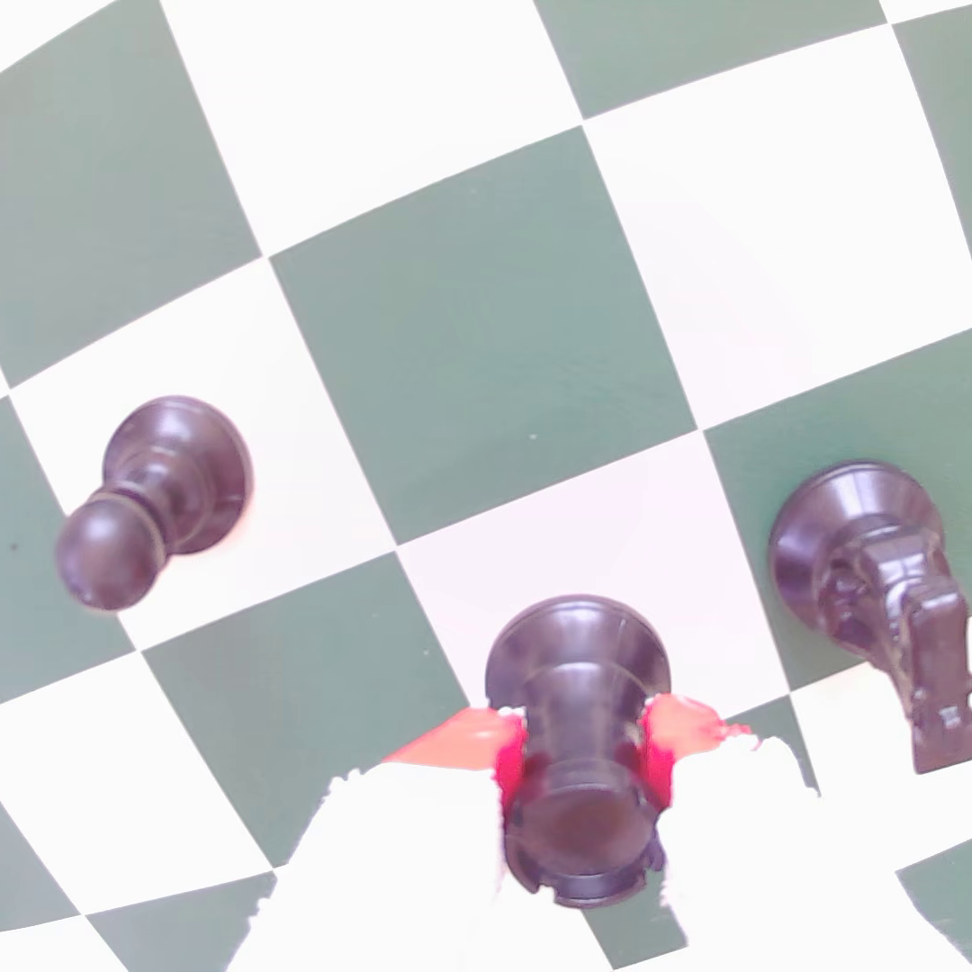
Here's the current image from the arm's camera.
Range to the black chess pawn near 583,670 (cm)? 11.4
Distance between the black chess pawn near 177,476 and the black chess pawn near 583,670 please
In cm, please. 4.9
